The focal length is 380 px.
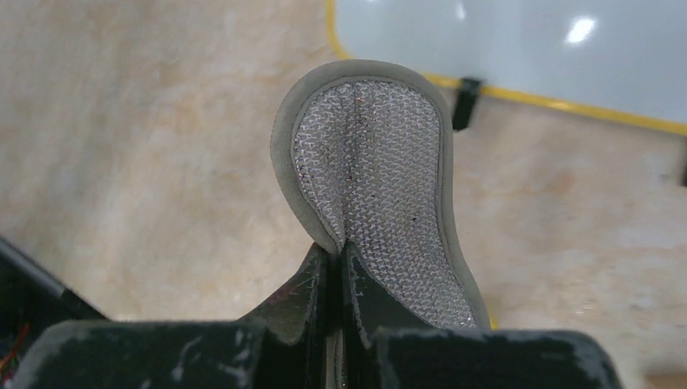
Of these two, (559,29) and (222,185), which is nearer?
(559,29)

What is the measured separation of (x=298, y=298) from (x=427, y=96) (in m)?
0.092

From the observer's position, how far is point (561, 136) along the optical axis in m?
0.250

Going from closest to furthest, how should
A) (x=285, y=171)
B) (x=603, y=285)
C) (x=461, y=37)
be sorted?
(x=285, y=171) < (x=603, y=285) < (x=461, y=37)

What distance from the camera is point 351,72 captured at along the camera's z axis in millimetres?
142

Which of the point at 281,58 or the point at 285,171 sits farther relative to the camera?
the point at 281,58

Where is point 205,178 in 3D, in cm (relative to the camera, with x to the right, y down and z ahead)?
(-12.4, -1.4, 34.1)

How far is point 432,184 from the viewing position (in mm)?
147

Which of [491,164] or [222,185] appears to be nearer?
[491,164]

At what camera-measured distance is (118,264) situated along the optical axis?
368mm

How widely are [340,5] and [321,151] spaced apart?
0.700 feet

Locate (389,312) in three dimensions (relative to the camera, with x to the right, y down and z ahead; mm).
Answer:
(10, 25, 80)

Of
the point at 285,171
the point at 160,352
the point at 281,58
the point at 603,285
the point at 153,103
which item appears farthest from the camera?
the point at 153,103

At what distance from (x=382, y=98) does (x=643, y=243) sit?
20.4cm

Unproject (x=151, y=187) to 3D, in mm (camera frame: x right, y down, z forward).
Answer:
(-185, -7, 362)

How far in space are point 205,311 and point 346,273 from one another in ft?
0.878

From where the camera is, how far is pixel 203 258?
0.336m

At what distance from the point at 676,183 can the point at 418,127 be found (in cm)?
19.7

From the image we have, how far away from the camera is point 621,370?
0.751 feet

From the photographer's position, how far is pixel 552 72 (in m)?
0.254

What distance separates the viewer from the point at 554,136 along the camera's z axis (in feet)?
0.827

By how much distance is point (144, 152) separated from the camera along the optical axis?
36.8 cm

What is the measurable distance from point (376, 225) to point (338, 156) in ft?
0.100
